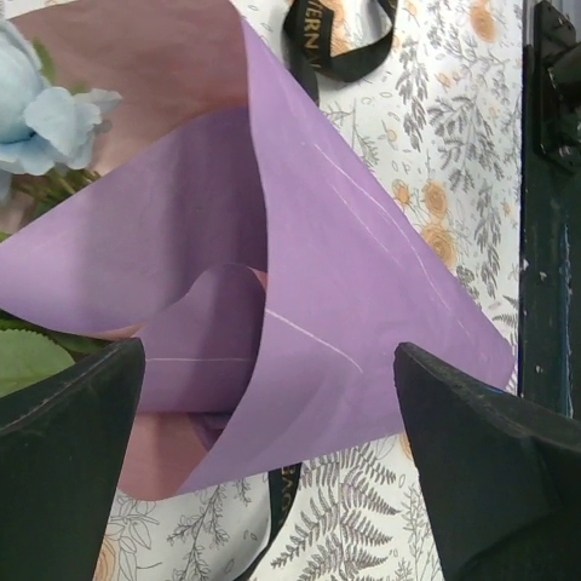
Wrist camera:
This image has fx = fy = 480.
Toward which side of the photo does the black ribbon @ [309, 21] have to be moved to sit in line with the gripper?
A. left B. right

A

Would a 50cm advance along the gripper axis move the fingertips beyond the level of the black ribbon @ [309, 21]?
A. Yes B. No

A

